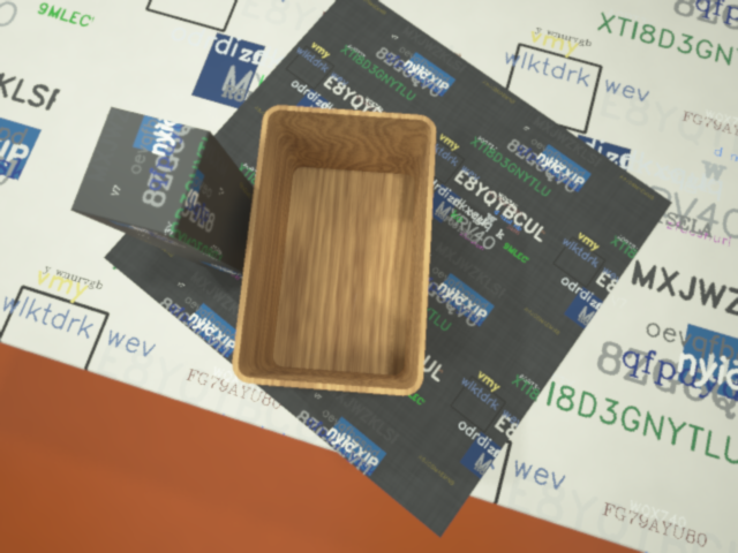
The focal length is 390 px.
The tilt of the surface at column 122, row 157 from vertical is 90°.
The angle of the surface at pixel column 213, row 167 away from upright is 0°.
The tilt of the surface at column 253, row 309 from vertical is 0°.
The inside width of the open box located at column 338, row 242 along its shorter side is 4 in.
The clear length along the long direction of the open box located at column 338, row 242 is 7 in.
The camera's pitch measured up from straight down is 9°.
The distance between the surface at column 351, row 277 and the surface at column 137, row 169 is 7 in.
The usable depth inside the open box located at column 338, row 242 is 4 in.
